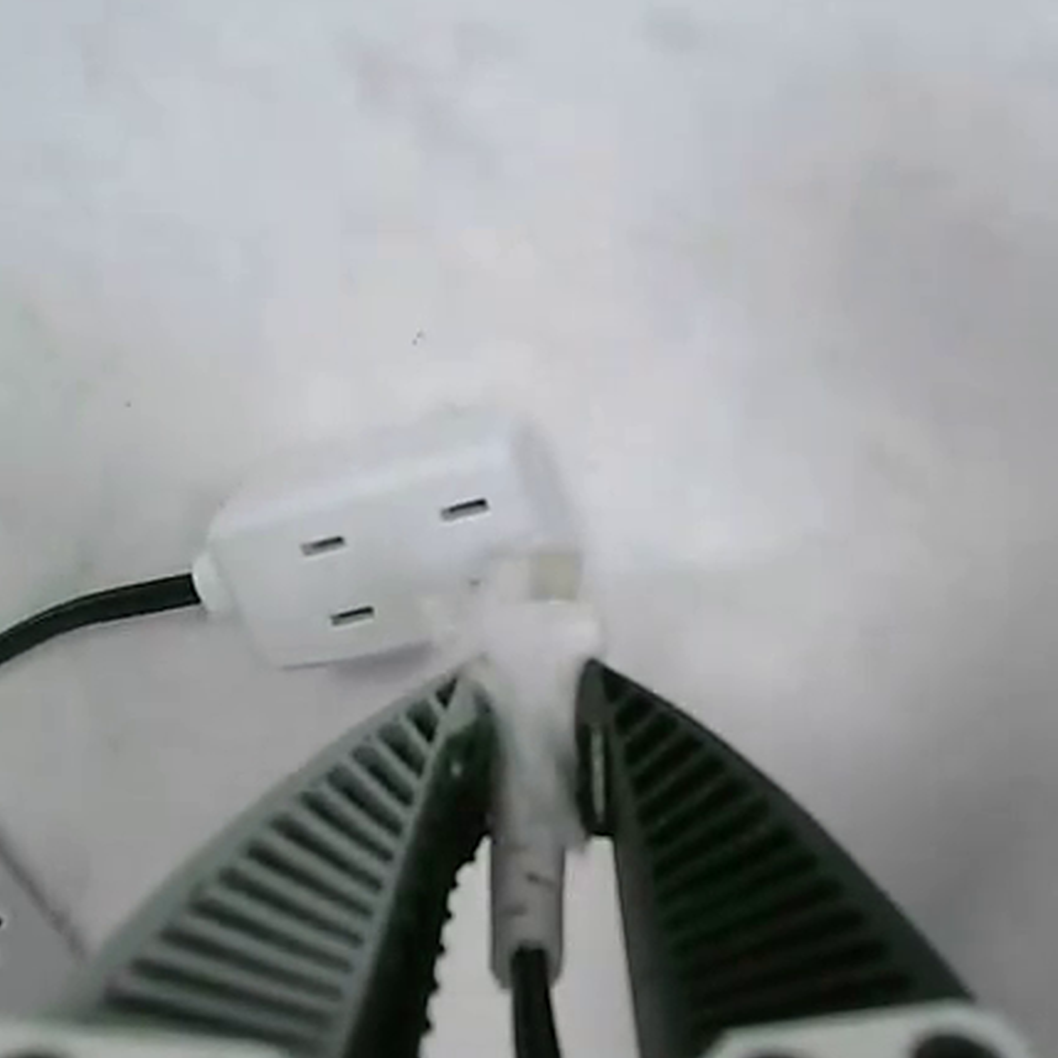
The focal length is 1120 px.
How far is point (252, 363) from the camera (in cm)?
16.0
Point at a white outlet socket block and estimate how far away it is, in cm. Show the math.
Position in the image: (341, 556)
Endpoints: (200, 592), (562, 494)
Span in pixels = √((562 − 200)² + (592 − 494)²) = 375 px
Physical span ≈ 5.8 cm
Depth = focal length × physical span ÷ span in pixels = 1120 × 5.8 ÷ 375 = 17.3 cm
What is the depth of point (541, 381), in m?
0.162
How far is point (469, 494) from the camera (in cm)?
16.2
